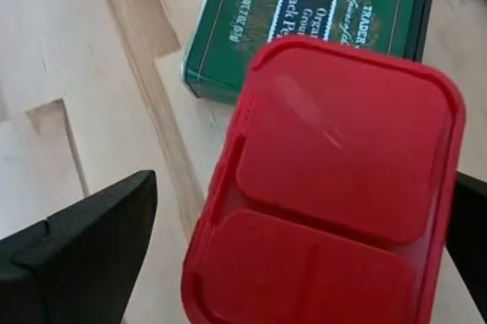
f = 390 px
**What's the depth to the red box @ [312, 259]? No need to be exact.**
73mm

